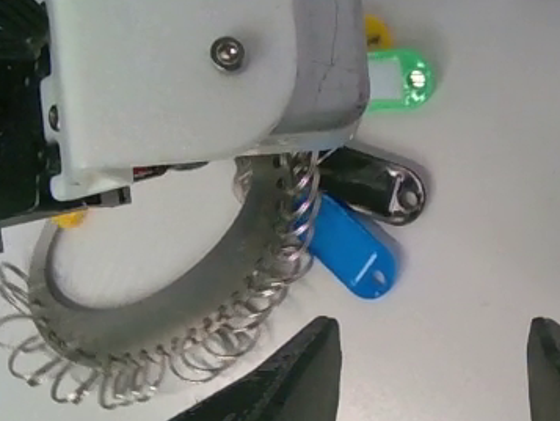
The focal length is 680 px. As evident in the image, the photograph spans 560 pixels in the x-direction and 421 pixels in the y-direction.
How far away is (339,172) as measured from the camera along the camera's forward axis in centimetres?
25.1

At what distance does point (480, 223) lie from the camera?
23.1cm

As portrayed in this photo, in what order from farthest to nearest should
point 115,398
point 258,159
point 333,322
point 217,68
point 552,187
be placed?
point 115,398, point 258,159, point 552,187, point 333,322, point 217,68

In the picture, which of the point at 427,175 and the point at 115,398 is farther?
the point at 115,398

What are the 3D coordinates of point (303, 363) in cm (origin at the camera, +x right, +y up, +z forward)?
(0.4, -2.6, 11.4)

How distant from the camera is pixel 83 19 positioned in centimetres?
10.9

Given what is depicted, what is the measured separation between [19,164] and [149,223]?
13.5 centimetres

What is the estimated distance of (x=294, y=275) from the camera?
0.858 ft

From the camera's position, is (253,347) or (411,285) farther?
(253,347)

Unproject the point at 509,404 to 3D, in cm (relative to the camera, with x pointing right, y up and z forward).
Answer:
(7.9, -6.7, 22.1)

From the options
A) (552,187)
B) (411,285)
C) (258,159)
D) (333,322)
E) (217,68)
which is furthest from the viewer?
(258,159)

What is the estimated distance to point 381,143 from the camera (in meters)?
0.25

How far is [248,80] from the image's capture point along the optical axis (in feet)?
0.35

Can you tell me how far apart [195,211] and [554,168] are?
0.14m

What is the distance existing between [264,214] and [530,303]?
104 millimetres

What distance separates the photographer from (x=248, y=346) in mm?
269

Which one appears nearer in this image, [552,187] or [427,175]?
[552,187]

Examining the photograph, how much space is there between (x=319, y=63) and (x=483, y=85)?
0.475 ft

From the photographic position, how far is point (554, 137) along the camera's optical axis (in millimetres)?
222

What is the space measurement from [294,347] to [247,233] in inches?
5.58

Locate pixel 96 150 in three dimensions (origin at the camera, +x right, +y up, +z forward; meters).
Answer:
(-0.027, 0.009, 0.113)

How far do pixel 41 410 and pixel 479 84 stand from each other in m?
0.23

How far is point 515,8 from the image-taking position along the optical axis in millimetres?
232
